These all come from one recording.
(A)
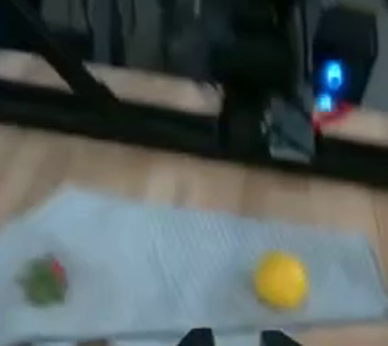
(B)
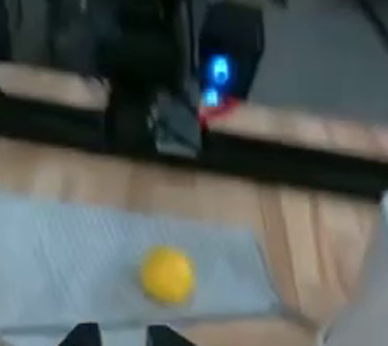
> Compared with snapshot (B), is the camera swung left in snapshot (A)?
Yes.
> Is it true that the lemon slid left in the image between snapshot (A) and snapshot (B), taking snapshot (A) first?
Yes.
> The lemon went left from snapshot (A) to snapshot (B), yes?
Yes.
